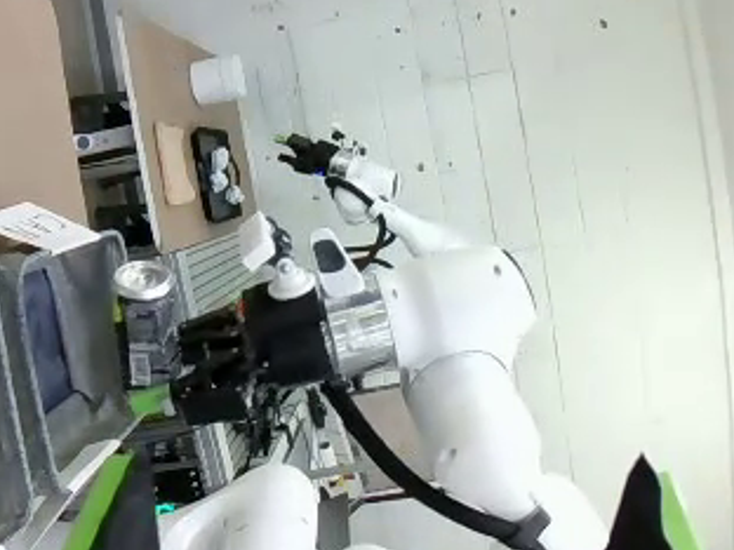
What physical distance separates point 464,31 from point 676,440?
1776mm

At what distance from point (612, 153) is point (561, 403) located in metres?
0.970

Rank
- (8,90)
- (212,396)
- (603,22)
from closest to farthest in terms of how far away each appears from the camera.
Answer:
(212,396) → (8,90) → (603,22)

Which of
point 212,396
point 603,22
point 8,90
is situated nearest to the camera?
point 212,396

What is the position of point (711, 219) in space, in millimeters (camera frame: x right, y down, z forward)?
(1303, -207, 3046)

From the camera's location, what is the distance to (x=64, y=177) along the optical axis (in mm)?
1045

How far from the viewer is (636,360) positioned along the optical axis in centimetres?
315.5

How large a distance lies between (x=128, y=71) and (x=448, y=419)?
5.030ft

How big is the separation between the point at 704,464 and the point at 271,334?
9.588ft

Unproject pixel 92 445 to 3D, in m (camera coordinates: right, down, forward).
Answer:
(-0.289, 0.181, 0.859)

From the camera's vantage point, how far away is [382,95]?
126.24 inches

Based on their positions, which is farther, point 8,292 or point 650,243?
point 650,243

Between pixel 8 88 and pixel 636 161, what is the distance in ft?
8.516

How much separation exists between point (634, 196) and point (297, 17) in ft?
4.787

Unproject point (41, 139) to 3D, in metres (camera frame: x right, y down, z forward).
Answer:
(-0.401, -0.168, 0.994)

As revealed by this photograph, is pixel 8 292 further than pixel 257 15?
No

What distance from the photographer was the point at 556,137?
3.121 metres

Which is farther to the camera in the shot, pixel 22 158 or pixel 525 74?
pixel 525 74

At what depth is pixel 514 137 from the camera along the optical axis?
314.8 centimetres

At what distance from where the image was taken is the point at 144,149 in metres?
1.952

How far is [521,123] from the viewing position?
3138mm

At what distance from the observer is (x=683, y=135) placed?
3032 millimetres

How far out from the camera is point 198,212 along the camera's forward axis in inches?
89.98
